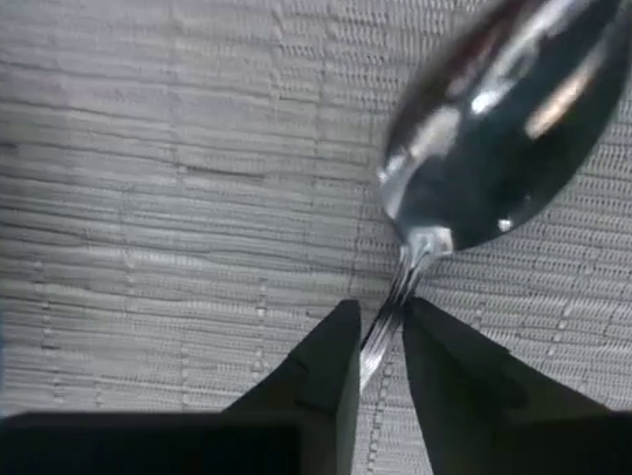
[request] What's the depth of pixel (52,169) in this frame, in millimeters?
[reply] 104 mm.
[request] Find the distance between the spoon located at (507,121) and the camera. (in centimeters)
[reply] 8.9 cm.
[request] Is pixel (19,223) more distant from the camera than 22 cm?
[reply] No.
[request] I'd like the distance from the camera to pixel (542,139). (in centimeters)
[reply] 9.1 cm.
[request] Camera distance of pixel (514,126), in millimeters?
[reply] 90 mm.
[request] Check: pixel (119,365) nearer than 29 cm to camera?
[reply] Yes.
